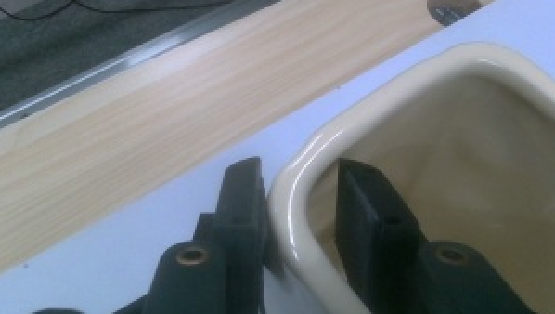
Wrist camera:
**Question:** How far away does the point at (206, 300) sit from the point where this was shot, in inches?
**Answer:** 2.3

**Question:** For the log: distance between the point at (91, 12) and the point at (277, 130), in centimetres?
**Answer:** 120.6

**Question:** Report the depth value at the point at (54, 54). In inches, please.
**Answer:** 44.3

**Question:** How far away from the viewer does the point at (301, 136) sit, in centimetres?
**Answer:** 24.1

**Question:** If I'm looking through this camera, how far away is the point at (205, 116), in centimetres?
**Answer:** 27.0

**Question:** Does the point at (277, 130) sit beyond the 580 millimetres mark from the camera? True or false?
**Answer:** False.

